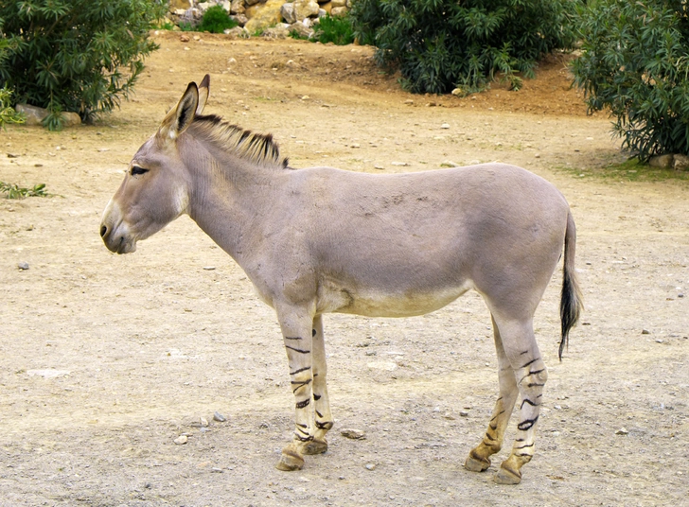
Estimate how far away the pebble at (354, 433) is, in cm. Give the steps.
Edges: (340, 432), (365, 435)
Physical span: about 16.1 cm
Span in pixels = sqrt((365 - 340)^2 + (435 - 432)^2) = 25 px
Focal length: about 810 px
Depth = focal length * physical span / span in pixels = 810 * 16.1 / 25 = 521.6 cm
